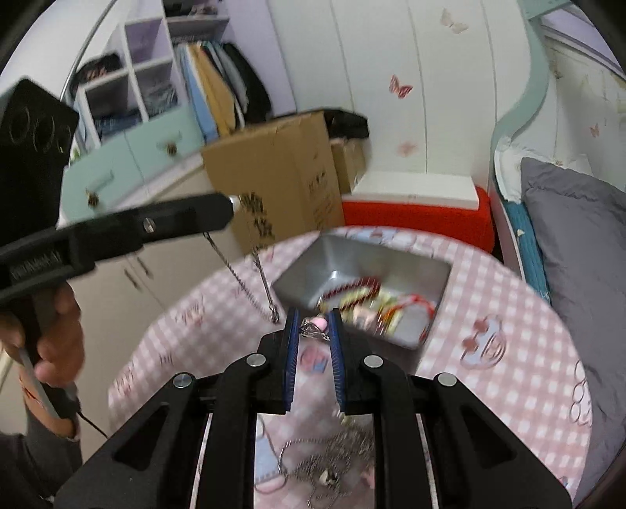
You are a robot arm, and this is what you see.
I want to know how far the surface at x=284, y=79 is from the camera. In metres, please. 1.110 m
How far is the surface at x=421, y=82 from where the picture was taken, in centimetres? 88.2 cm
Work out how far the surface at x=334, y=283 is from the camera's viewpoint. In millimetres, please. 292 mm
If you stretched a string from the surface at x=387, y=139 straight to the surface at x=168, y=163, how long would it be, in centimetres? 111.6 cm
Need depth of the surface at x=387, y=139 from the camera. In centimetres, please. 118.1 cm
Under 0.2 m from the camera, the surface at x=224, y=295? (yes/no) No
